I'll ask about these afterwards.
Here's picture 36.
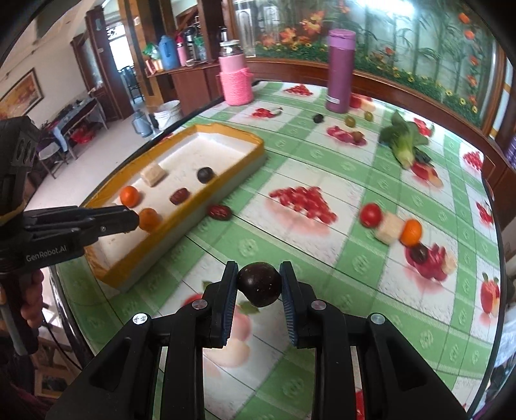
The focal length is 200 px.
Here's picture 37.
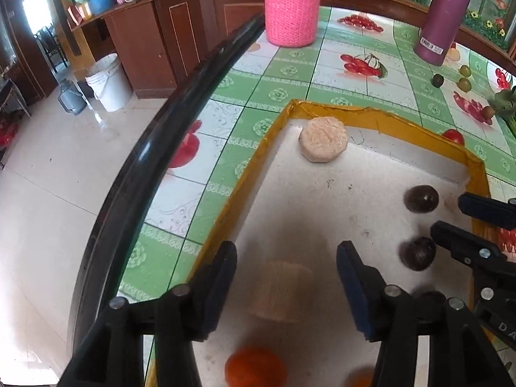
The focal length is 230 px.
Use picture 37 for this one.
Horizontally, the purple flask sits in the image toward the right.
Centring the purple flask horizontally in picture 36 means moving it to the left.
